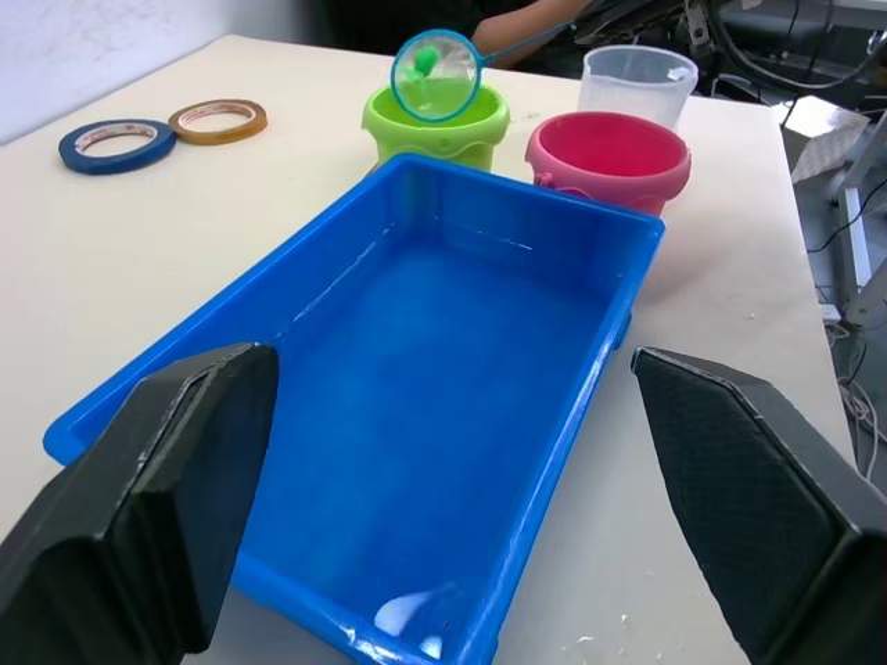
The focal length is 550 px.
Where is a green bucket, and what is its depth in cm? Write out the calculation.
Position in the image: (463, 139)
Edge pixels: (363, 120), (506, 129)
Size in the image = √((506 - 363)² + (129 - 120)²) = 143 px
Real size ≈ 10.0 cm
Distance from the camera = focal length · real size / size in the image = 550 · 10.0 / 143 = 38.5 cm
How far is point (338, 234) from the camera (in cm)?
31.5
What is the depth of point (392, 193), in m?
0.360
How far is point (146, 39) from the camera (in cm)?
69.2
